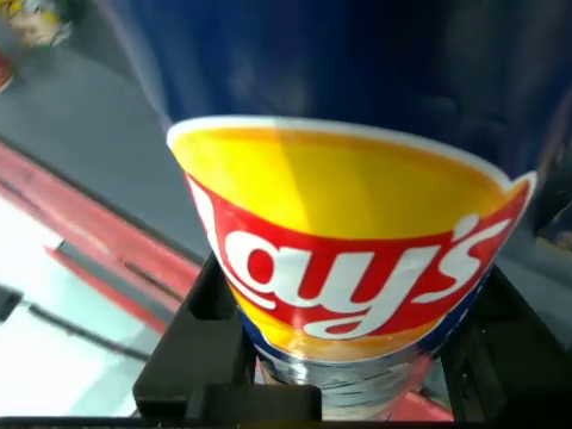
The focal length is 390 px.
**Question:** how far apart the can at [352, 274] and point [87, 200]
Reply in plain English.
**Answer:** Estimated: 370 mm.

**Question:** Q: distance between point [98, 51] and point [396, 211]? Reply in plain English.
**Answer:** 526 mm

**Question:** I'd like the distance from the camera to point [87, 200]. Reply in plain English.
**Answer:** Close to 370 mm.

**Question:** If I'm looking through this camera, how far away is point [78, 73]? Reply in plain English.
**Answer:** Depth: 460 mm.

